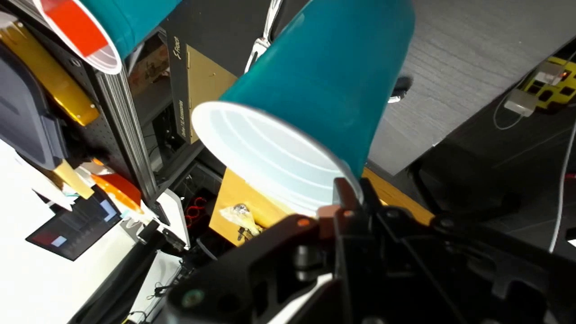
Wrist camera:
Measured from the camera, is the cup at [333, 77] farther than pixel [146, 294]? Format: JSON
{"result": false}

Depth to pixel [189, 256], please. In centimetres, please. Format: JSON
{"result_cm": 303.8}

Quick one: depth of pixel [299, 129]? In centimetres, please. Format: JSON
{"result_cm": 13.9}

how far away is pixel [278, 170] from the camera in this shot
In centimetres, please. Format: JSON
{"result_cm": 21.0}

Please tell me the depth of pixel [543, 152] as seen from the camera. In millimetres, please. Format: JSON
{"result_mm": 1158}

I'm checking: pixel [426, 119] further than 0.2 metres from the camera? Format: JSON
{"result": true}

